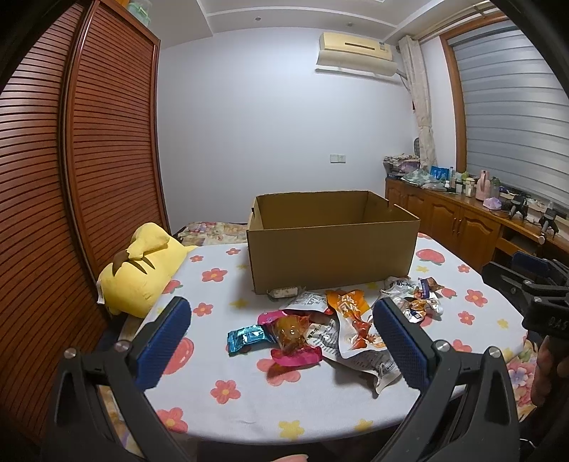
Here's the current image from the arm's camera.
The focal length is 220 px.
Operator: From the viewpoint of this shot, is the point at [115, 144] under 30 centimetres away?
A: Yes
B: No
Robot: B
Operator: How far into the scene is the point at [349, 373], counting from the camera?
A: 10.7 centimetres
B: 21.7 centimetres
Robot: B
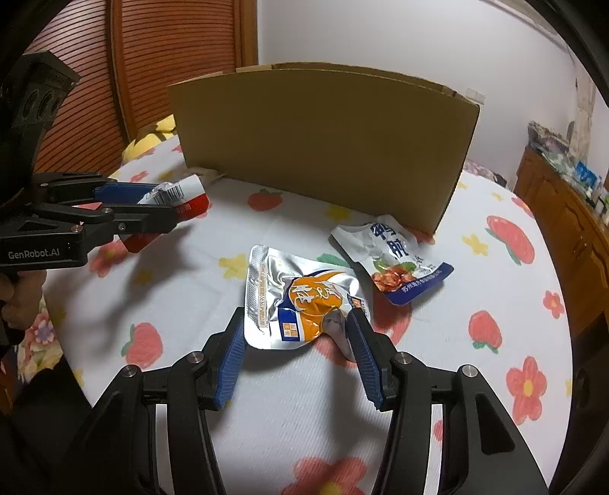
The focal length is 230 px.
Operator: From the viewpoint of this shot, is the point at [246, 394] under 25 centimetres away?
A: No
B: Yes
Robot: B
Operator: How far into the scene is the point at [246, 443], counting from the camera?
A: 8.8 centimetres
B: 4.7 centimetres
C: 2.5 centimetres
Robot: A
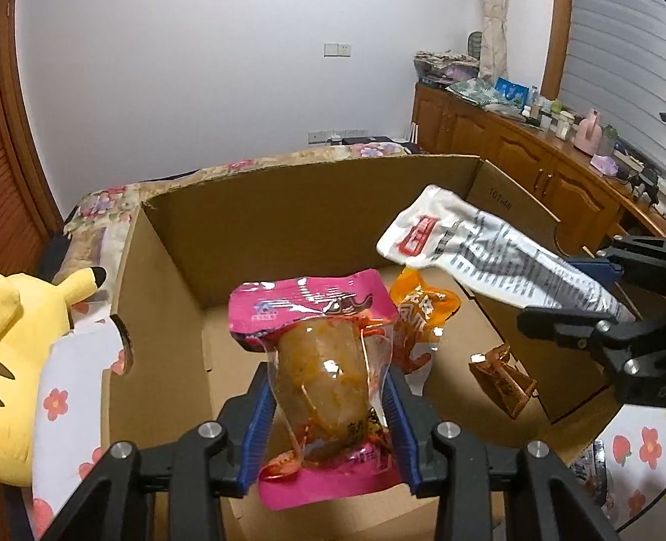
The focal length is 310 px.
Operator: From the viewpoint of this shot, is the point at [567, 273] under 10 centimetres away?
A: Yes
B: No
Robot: B
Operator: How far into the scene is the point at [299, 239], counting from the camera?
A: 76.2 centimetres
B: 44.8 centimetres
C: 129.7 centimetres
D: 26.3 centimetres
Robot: D
